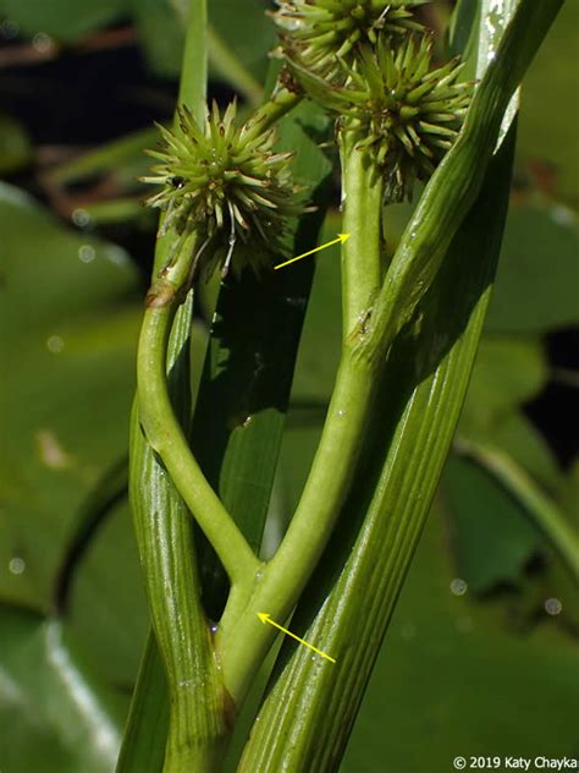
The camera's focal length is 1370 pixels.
What depth does the camera see the small spiky bur @ (222, 191) at in centimetres? Just the number.
=> 16.6
Estimate how far the green spiky bur @ (397, 107) lies from the small spiky bur @ (222, 191) in the physical scene. In centimetres, please. Just the number.
=> 2.3
Can you estimate how wide the small spiky bur @ (222, 191) actually is in centimetres? Just the number.
=> 1.8
More than 3 cm wide: is that true of the green spiky bur @ (397, 107)? Write 1 for yes and 0 for no.
=> 0
Would you mind estimating how wide the thick green stem @ (329, 454) is in centimetres? Just the number.
=> 0.5
